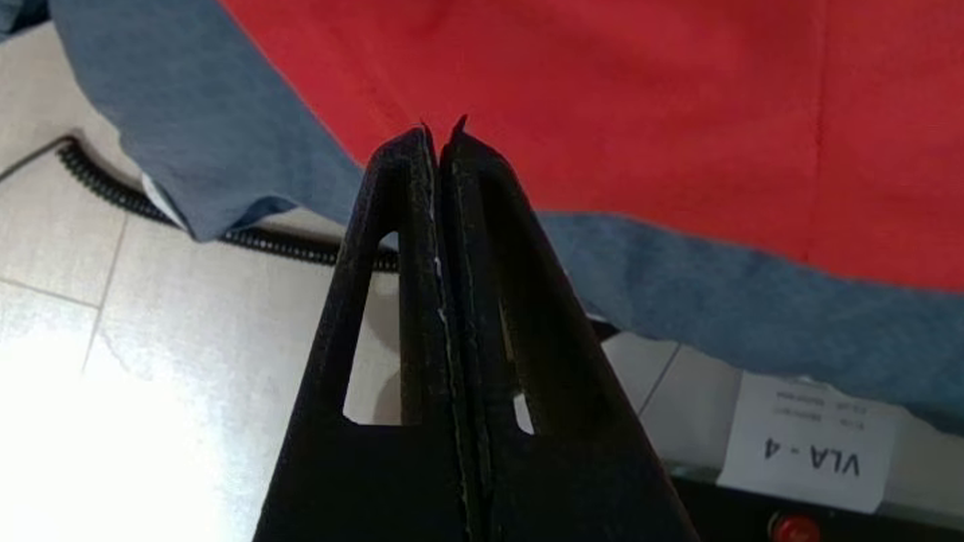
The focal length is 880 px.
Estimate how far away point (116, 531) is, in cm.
80.0
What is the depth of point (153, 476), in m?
0.80
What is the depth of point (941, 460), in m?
0.56
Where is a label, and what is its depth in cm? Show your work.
Location: (815, 436)
Endpoints: (733, 427), (892, 460)
Size in pixels = √((892 - 733)² + (460 - 427)²) = 162 px
Physical size ≈ 10.3 cm
Depth = focal length · physical size / size in pixels = 880 · 10.3 / 162 = 56.0 cm
